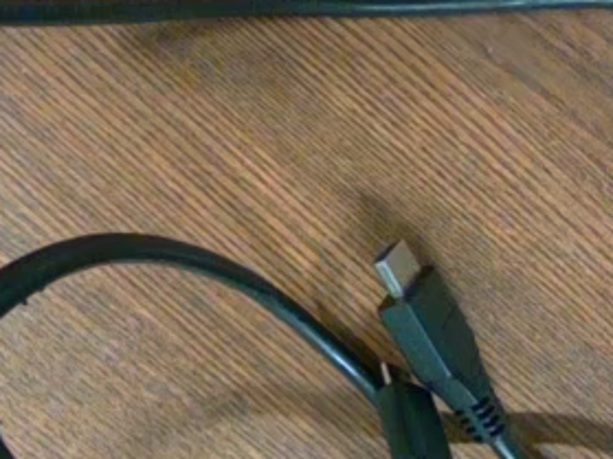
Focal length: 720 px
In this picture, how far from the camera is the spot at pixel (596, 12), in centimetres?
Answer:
Roughly 18.8 centimetres.
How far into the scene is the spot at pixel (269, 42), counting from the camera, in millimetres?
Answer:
Roughly 180 millimetres from the viewpoint.
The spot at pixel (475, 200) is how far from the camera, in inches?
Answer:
7.2 inches or so.
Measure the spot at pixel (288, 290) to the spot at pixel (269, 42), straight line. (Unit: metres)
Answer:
Approximately 0.062 metres.
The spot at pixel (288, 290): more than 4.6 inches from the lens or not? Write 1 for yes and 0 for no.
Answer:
1
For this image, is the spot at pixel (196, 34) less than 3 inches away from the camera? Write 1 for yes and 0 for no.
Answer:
0
